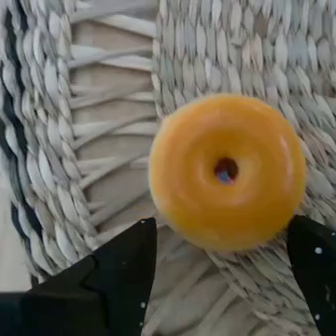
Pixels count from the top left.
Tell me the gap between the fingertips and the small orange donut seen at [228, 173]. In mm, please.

around 26 millimeters

